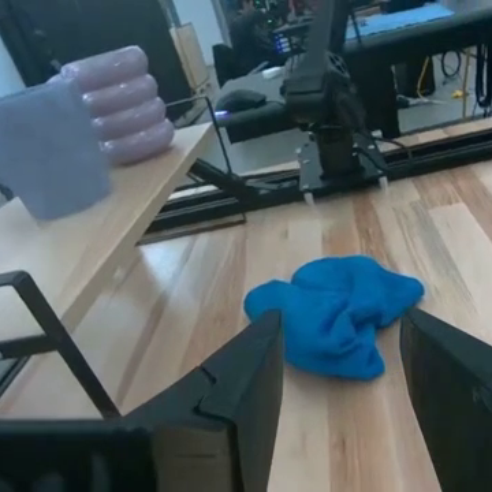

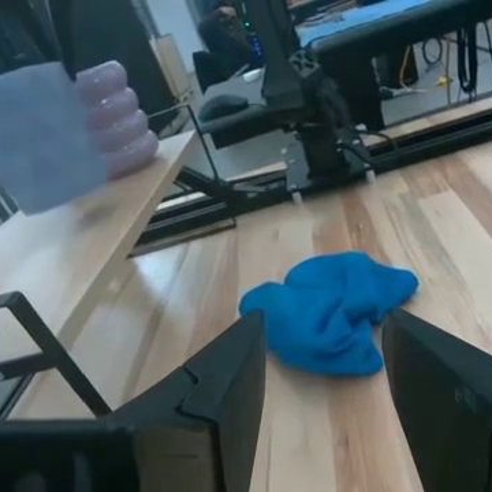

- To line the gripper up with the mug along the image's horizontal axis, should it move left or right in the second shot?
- Left.
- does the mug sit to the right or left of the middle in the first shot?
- Left.
